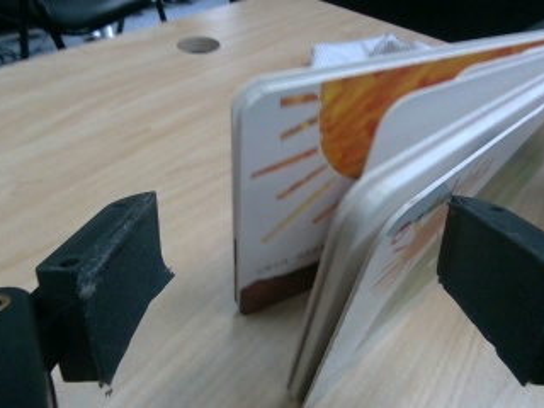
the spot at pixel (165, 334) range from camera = 18 centimetres.
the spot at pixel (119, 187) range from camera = 25 centimetres.
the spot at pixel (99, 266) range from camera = 6 centimetres.
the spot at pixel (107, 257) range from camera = 7 centimetres.
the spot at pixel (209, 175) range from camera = 27 centimetres.
